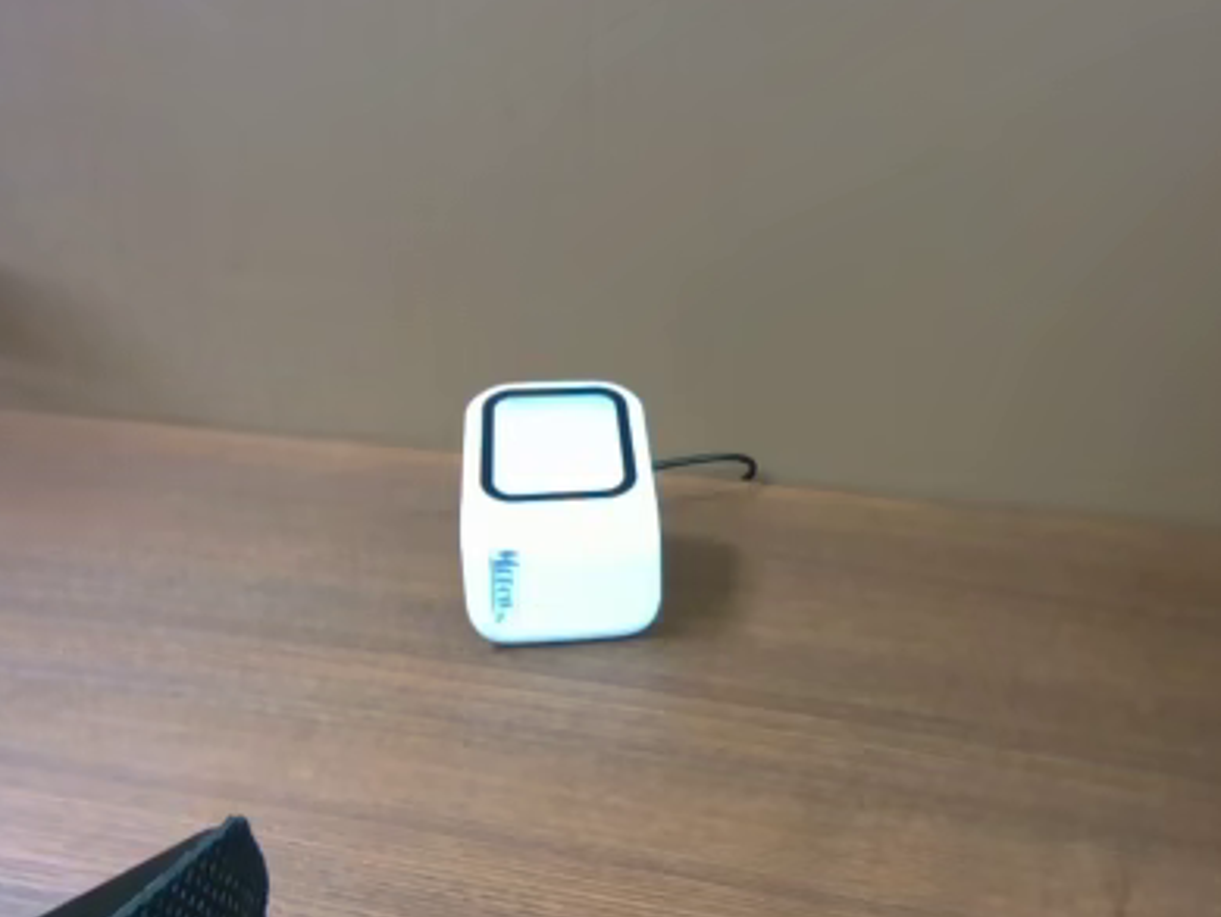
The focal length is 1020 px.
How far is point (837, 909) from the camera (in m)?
0.34
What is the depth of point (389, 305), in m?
0.64
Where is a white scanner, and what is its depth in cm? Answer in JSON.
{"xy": [558, 514], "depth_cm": 45.8}
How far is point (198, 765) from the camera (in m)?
0.39
